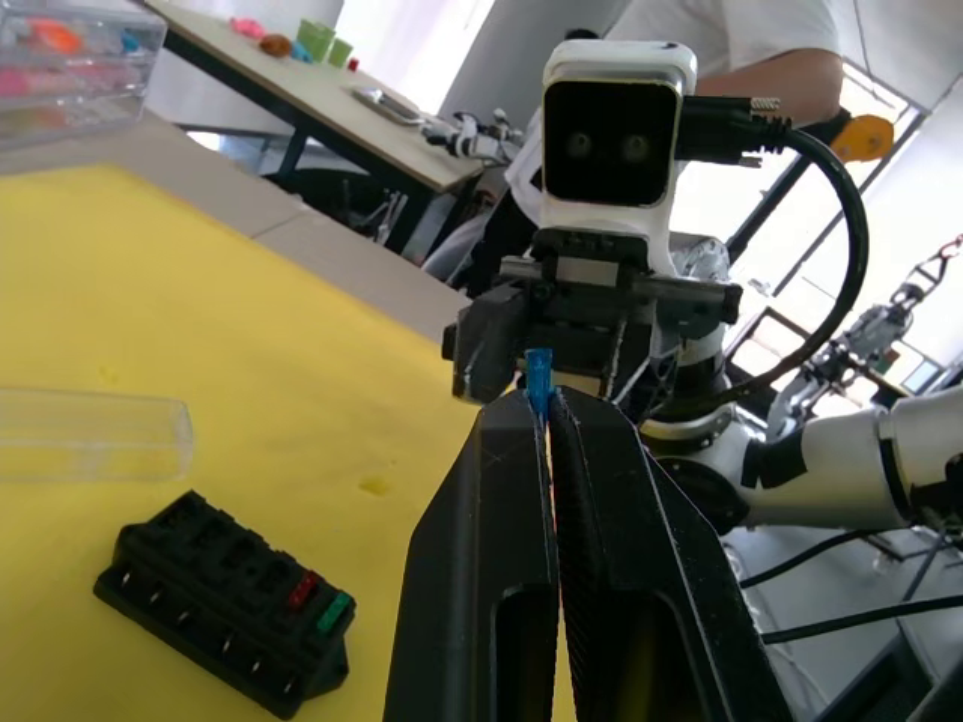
Operator: Whats the length of the black slotted fuse box located at (x=227, y=600)
Roughly is fine.
Robot: About 11 cm
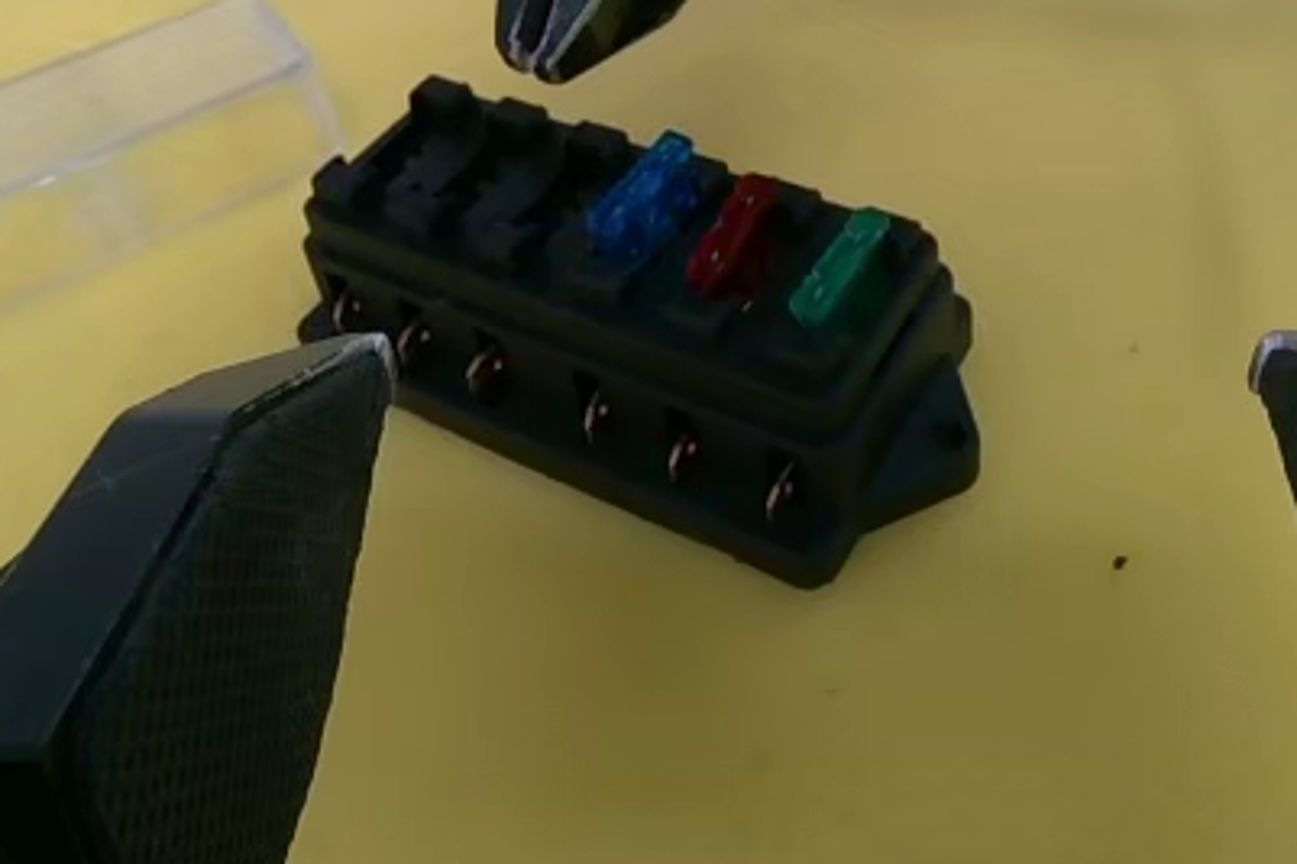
Operator: Whats the length of the fuse box located at (x=635, y=325)
Roughly is fine.
Robot: About 10 cm
